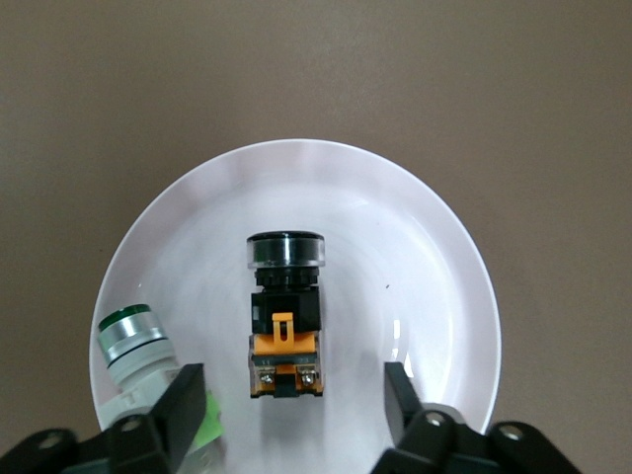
how much sideways and how much vertical for the gripper to target the orange switch at <285, 316>

2 millimeters left, then 29 millimeters up

fingers to the plate at <415, 257> how far

82 millimeters

The orange switch at <285, 316> is how far from the camera?

154 millimeters

